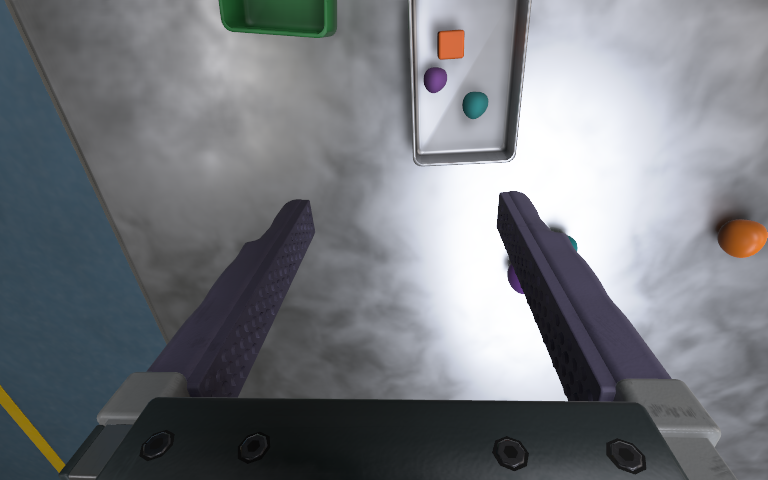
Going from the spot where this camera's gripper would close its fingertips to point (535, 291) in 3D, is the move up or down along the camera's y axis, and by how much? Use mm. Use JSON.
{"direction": "down", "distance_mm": 27}

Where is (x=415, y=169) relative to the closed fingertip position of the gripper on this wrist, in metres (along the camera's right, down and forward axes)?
(0.022, -0.057, 0.206)

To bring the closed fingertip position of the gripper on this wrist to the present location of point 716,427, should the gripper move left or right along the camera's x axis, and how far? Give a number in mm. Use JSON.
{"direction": "right", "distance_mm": 47}

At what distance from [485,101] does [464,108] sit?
0.70 inches

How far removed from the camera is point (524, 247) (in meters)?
0.12

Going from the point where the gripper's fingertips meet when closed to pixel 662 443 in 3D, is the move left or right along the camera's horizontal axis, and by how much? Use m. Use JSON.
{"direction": "right", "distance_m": 0.030}

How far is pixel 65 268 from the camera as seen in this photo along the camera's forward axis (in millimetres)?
1624

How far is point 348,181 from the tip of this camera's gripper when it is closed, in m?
0.23

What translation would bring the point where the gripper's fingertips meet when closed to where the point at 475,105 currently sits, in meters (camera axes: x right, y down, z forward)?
(0.068, -0.100, 0.148)

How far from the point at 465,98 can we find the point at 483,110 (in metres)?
0.02

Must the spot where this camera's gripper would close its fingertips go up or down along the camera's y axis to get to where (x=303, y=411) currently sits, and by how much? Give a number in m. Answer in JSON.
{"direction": "down", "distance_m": 0.039}

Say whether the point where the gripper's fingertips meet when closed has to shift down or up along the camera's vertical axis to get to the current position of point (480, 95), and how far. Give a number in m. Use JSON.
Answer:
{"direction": "up", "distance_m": 0.108}

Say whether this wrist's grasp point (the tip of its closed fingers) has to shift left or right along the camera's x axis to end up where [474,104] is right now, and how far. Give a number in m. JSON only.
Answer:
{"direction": "right", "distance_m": 0.067}

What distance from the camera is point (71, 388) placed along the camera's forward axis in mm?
2026

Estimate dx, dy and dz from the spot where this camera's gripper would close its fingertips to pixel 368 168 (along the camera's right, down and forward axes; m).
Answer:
(-0.024, -0.059, 0.208)

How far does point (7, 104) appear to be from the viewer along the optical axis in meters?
1.29

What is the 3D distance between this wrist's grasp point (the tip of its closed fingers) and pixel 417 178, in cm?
21.7

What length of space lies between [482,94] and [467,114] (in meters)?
0.02

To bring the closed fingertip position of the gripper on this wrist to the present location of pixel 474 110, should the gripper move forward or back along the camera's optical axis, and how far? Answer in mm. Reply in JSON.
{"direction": "forward", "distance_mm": 151}

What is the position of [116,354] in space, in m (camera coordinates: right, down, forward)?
(-1.316, 0.563, 1.870)
